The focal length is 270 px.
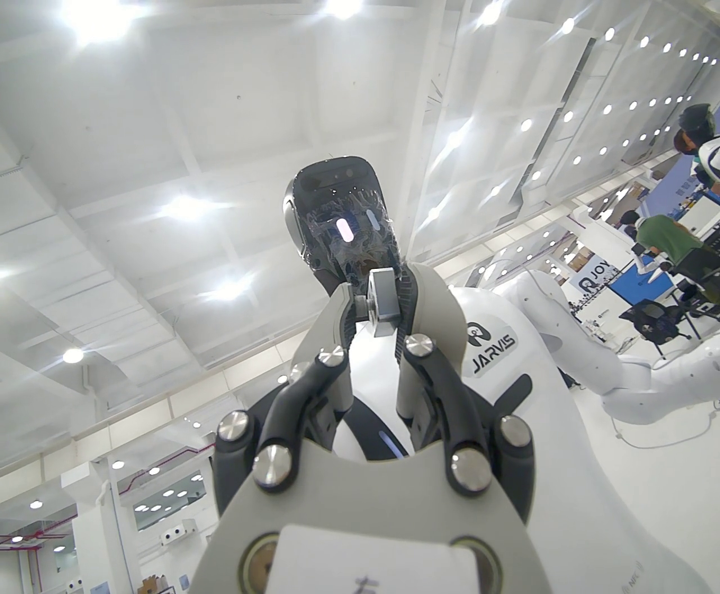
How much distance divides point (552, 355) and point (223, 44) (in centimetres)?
275.9

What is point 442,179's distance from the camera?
400.6 centimetres

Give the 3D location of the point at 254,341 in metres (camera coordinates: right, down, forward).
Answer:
(-1.815, 0.905, 4.279)

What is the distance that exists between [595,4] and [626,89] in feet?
6.816

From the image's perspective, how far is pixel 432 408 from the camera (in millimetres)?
77

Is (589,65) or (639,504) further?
(589,65)

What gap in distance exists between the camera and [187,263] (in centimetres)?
289.2

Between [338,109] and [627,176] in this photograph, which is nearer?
[338,109]

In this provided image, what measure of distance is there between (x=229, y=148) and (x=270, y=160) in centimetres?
38.4

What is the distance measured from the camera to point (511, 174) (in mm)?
4722

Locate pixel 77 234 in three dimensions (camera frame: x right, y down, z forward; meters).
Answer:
(-2.475, -0.430, 2.078)

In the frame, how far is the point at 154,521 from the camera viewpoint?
3.895 m

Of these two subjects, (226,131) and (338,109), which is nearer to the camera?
(226,131)

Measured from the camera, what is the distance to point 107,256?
2.412 m

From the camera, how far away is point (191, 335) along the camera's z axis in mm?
3583

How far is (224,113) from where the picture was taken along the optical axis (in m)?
2.169

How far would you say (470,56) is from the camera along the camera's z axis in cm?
289.6

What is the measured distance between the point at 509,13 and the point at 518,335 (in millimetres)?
4144

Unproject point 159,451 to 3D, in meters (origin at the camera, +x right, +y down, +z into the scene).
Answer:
(-3.180, 2.540, 3.808)

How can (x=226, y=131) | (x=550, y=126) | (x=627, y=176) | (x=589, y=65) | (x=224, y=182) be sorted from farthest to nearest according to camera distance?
(x=627, y=176) > (x=550, y=126) > (x=589, y=65) > (x=224, y=182) > (x=226, y=131)

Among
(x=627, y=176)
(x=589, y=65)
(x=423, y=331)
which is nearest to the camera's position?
(x=423, y=331)

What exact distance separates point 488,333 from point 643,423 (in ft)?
1.539

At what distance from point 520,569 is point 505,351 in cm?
29.0
